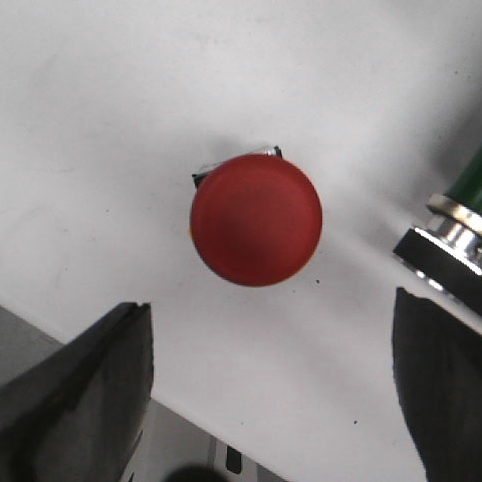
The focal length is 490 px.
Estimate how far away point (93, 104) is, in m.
0.20
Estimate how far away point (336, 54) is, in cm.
20.9
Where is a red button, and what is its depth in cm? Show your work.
Location: (256, 211)
Endpoints: (256, 154), (256, 285)
Apparent span = 285 - 154 = 131 px
Real span ≈ 3.8 cm
Depth = focal length × real span / apparent span = 490 × 3.8 / 131 = 14.2 cm
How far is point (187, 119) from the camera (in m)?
0.21
